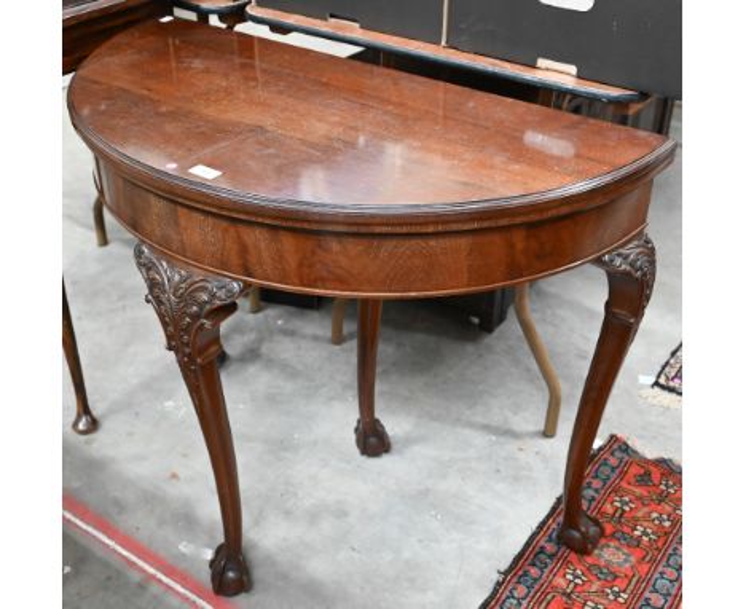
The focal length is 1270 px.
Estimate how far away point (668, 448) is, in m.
2.630
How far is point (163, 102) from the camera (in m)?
1.932
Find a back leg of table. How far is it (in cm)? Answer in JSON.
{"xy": [367, 380], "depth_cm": 251.5}
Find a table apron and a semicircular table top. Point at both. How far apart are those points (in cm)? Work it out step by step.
Table apron: at (372, 249), depth ≈ 169.8 cm
Semicircular table top: at (332, 129), depth ≈ 185.6 cm
Offset in the image plane ≈ 19.1 cm
Depth offset = 185.6 - 169.8 = 15.8 cm
Total distance = √(offset in the image plane² + depth offset²) = √(19.1² + 15.8²) = 24.8 cm
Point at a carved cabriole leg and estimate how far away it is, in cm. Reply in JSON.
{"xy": [200, 372], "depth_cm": 193.5}
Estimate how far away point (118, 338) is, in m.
3.004
